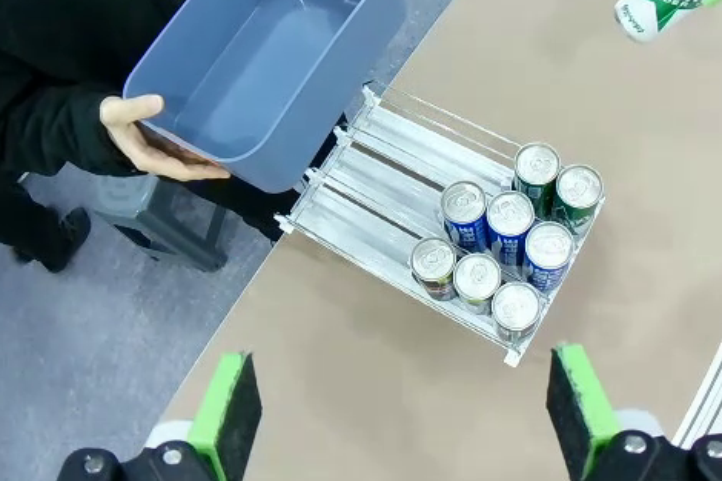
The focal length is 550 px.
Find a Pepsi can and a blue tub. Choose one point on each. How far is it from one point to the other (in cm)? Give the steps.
Pepsi can: at (461, 202), depth ≈ 60.2 cm
Blue tub: at (264, 56), depth ≈ 61.9 cm
Offset across the image ≈ 28.1 cm
Depth offset = 61.9 - 60.2 = 1.7 cm
Distance = sqrt(offset across the image^2 + depth offset^2) = sqrt(28.1^2 + 1.7^2) = 28.2 cm
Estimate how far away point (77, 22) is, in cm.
55.4
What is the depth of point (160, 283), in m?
1.781
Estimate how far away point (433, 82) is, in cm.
82.8
